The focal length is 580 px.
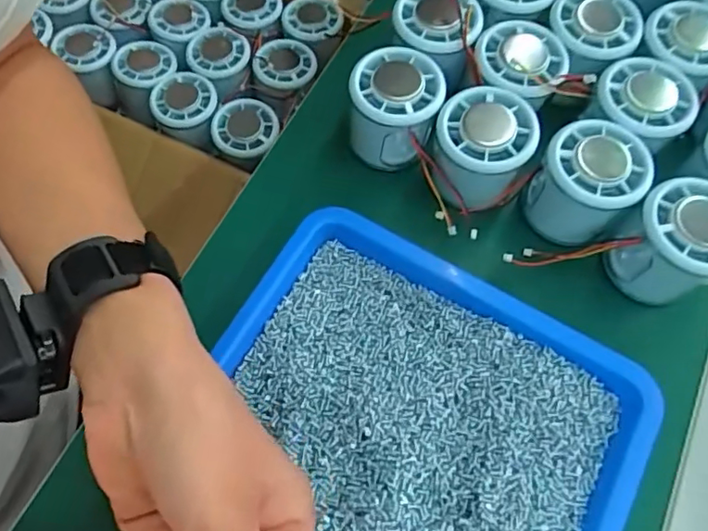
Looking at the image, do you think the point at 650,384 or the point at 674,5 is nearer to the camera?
the point at 650,384

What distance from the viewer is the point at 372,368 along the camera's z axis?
0.322 metres

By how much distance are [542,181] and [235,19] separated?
1.093 ft

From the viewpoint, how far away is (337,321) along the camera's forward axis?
0.334 m

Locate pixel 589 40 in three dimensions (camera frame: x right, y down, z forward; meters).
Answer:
(0.145, -0.139, 0.360)

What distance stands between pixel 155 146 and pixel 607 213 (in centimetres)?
35.8

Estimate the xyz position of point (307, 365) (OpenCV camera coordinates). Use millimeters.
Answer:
(-26, 55, 318)

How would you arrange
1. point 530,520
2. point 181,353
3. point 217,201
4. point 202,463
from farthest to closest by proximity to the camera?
point 217,201
point 530,520
point 181,353
point 202,463

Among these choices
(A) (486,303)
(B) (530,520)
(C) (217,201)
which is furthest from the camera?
(C) (217,201)

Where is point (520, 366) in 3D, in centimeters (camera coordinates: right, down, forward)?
(9.0, 5.5, 32.2)

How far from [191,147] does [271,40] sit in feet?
0.436

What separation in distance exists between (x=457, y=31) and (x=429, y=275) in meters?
0.155

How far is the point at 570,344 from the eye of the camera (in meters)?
0.322

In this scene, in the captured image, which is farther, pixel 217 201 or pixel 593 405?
pixel 217 201

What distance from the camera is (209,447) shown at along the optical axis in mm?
217

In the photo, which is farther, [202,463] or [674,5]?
[674,5]

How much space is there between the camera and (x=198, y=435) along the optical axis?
21.7cm

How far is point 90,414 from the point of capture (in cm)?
23.3

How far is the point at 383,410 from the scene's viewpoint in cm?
30.9

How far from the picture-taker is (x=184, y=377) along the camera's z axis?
0.228m

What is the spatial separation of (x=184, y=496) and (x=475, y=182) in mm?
226

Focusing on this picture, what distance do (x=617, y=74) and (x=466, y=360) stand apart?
19.3 cm

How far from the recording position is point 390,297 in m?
0.342
